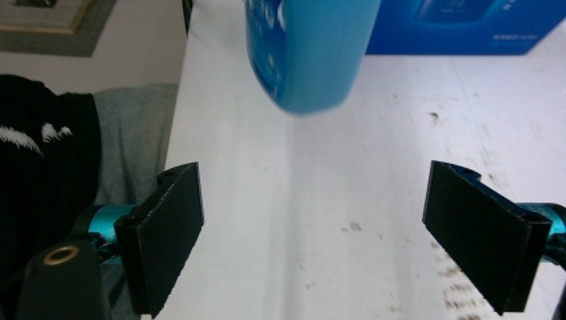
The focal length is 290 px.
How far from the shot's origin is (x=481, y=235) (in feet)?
0.255

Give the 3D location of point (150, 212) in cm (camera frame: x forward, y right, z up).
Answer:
(7.0, -3.2, -1.3)

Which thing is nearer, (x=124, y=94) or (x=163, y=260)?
(x=163, y=260)

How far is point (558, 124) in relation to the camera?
0.288 meters

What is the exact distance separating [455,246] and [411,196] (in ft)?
0.566

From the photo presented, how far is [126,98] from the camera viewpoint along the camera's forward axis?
41.4cm

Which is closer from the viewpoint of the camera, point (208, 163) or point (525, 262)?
point (525, 262)

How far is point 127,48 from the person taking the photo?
123.1 cm

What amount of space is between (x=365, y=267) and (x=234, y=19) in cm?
30.1

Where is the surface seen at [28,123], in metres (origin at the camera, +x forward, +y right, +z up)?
(0.334, -0.294, 0.042)

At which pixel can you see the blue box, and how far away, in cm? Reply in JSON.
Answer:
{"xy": [469, 27], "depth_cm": 29.0}

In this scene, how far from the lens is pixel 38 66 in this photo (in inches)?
46.18

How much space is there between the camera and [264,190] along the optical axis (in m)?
0.250

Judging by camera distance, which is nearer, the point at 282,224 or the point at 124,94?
the point at 282,224

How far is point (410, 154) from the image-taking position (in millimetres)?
269

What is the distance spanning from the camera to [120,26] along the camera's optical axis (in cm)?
129.3

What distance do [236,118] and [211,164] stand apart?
5.4 centimetres

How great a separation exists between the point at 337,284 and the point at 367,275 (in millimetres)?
25
